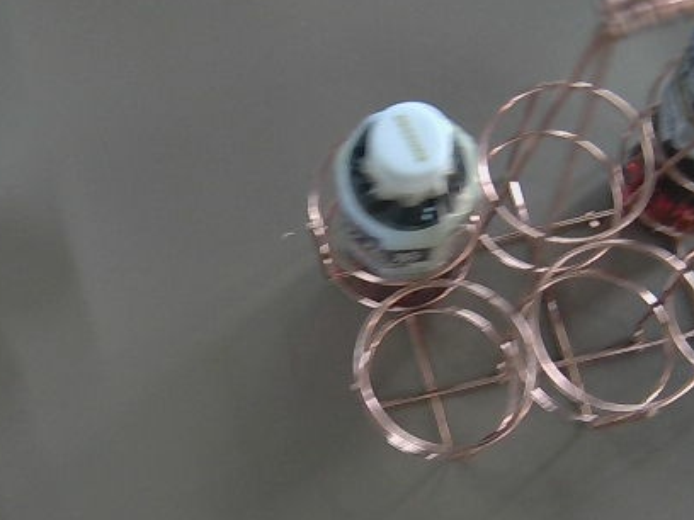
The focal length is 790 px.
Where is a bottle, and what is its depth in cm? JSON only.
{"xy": [405, 167], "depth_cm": 36.2}
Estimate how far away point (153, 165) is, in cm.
55.0
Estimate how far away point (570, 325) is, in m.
0.507
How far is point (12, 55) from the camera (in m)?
0.571
